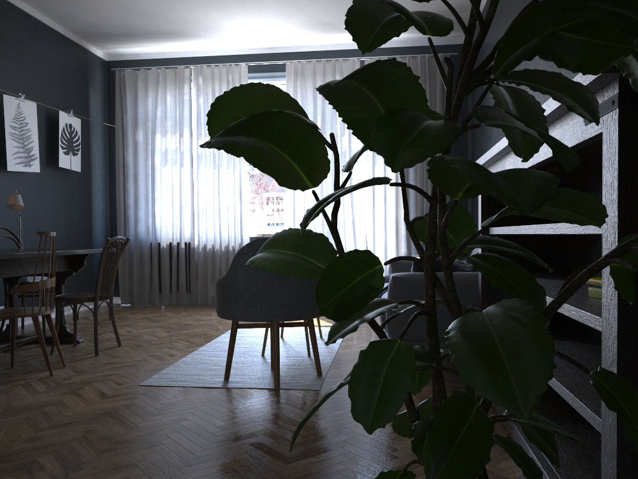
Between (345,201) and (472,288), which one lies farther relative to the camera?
(345,201)

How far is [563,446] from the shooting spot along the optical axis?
1.91 m

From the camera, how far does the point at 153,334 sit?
4.69 meters

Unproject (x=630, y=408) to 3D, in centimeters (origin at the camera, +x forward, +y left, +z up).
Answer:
(77, -43, -23)

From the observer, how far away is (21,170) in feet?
16.9

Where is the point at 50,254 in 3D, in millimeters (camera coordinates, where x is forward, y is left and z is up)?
(3377, 1604, -92)

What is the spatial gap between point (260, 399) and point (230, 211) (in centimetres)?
394

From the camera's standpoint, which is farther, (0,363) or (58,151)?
(58,151)

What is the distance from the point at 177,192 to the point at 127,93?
1311 mm

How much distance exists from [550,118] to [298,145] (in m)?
0.99

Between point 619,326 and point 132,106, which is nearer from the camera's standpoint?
point 619,326

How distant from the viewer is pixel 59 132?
5.73 meters

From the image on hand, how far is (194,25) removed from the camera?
19.4ft

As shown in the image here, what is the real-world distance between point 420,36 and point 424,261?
19.4ft

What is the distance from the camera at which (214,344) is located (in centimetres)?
424

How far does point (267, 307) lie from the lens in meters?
2.99

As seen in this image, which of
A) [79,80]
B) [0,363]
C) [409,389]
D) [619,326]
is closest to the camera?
[409,389]

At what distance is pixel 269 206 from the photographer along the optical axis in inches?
271

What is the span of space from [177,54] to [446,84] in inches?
257

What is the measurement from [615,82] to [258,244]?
6.68 feet

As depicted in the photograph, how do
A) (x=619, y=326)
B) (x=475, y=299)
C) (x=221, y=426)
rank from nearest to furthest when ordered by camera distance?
1. (x=619, y=326)
2. (x=221, y=426)
3. (x=475, y=299)

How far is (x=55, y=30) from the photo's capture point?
587 centimetres

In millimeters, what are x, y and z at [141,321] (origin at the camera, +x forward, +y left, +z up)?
(5442, 1708, -787)
